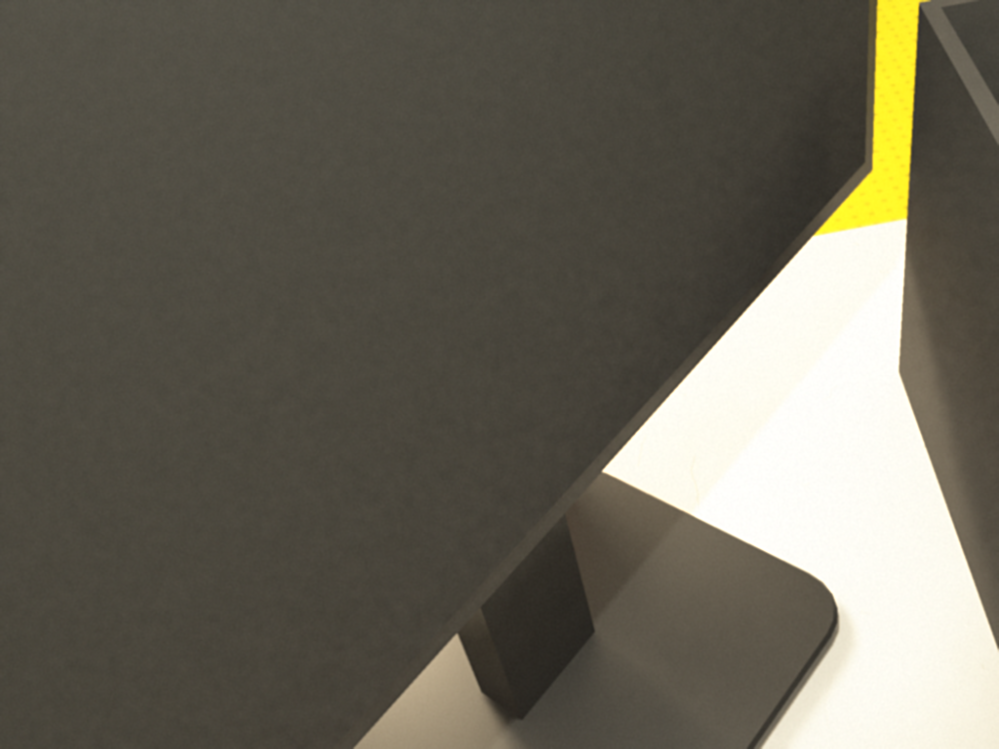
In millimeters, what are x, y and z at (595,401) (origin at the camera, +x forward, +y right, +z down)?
(449, 37, 10)

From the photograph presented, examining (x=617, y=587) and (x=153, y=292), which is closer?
(x=153, y=292)

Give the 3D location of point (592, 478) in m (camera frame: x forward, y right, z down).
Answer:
(0.470, 0.038, 0.042)

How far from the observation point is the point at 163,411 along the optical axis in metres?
0.289

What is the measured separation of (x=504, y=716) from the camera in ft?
1.714

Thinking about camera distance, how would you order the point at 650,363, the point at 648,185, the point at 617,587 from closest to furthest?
1. the point at 648,185
2. the point at 650,363
3. the point at 617,587

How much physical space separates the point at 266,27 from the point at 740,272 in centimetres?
28.5

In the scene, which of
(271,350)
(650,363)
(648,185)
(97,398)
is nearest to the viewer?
(97,398)

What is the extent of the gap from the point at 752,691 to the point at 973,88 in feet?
0.872

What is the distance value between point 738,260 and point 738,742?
8.11 inches

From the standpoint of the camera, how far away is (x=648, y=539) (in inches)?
22.65

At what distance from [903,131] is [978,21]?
58.75 inches

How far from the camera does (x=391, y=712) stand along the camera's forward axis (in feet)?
1.756

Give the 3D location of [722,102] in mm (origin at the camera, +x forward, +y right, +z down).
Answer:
(442, 85, -104)

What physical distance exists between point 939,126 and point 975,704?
0.245 metres

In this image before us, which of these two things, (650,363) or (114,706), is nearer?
(114,706)

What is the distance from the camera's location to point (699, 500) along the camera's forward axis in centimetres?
59.9

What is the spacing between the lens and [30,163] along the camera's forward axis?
0.785ft

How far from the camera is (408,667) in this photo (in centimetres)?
41.5

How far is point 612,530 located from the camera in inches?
23.00

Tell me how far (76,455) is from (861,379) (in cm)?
47.0

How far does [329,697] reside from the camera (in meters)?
0.385
